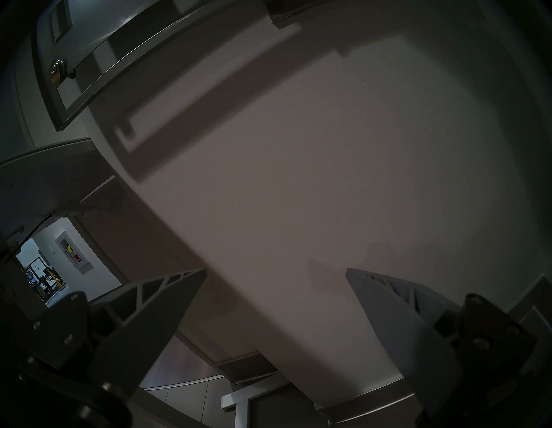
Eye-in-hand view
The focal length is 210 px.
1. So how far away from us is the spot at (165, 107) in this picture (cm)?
about 24 cm
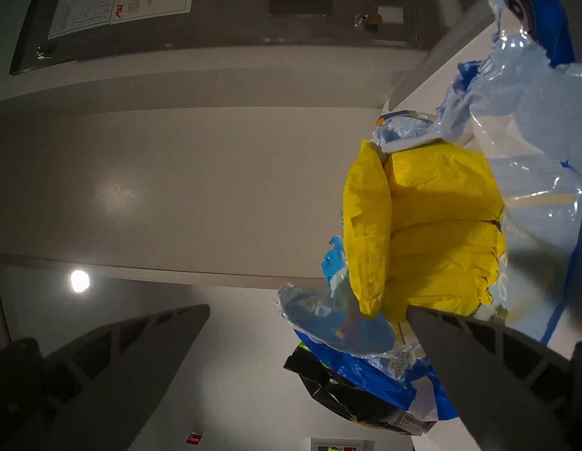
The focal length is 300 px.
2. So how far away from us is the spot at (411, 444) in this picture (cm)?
about 268 cm
